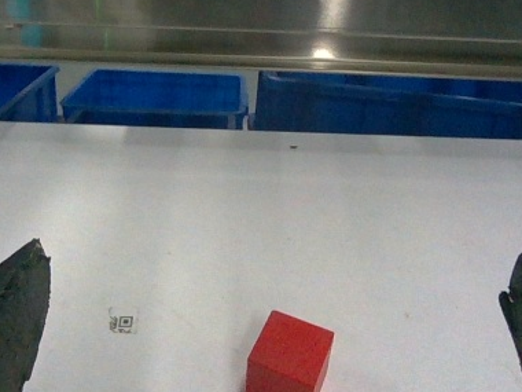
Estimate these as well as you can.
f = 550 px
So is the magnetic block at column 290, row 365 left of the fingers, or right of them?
Right, judging by the image.

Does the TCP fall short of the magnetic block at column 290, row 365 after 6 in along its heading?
nope

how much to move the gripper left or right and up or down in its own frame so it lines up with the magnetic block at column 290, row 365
Move the gripper 0.8 in to the right and 6.4 in down.

